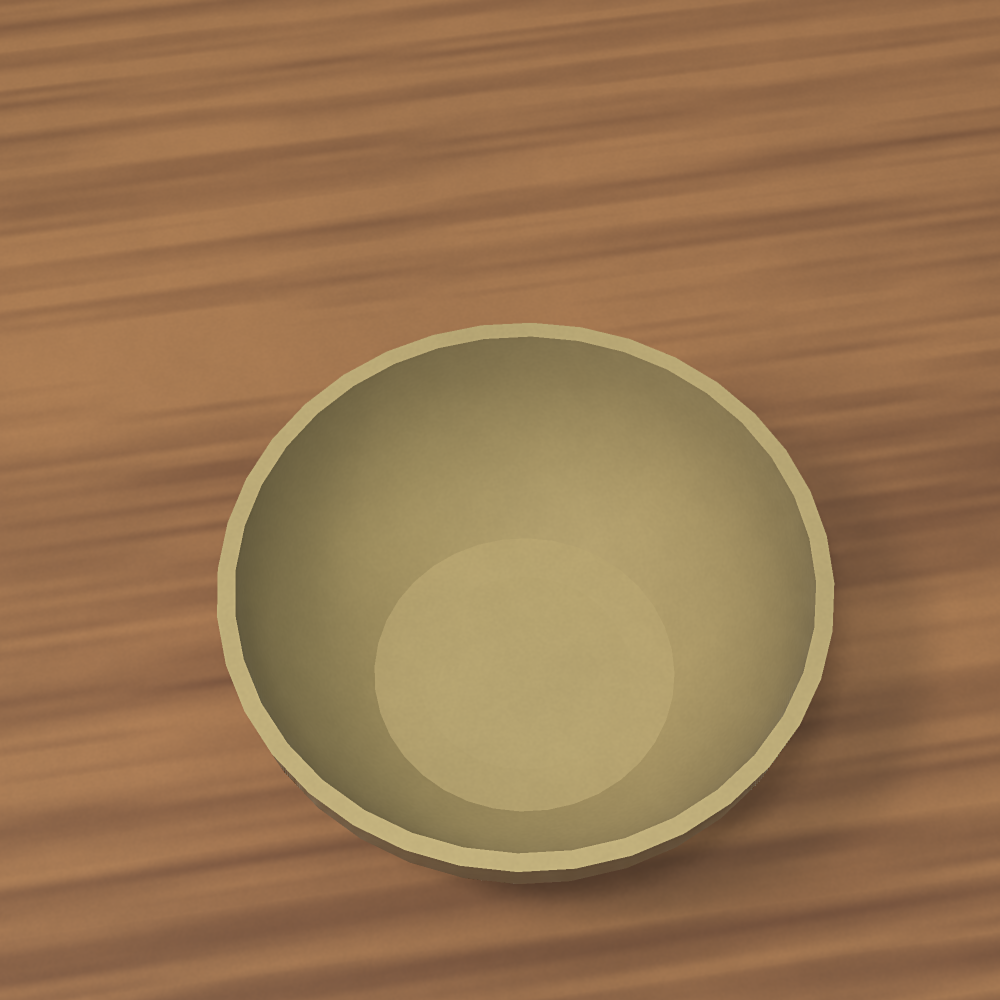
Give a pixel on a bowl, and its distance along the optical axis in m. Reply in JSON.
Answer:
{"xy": [525, 601], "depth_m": 0.369}

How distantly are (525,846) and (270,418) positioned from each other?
107 mm

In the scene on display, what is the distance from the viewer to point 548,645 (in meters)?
0.36

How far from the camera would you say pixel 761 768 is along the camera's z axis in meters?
0.31

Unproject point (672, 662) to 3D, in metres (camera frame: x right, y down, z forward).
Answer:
(0.031, 0.030, 0.362)

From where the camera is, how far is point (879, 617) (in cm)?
37.1

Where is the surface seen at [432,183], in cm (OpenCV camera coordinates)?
(-1.4, -6.8, 42.3)

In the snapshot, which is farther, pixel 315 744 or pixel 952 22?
pixel 952 22

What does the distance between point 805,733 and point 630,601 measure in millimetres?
40

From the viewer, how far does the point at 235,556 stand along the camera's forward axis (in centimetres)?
33.2

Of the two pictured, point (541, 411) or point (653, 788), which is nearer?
point (653, 788)

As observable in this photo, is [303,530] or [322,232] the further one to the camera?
[322,232]

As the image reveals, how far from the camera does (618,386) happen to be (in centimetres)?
35.9

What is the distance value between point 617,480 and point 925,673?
6.7 centimetres

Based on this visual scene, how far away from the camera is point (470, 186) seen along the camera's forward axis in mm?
423

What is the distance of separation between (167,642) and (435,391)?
69 mm

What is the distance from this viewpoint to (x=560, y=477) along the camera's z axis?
37.2cm

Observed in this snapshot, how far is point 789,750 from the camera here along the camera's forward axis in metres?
0.36
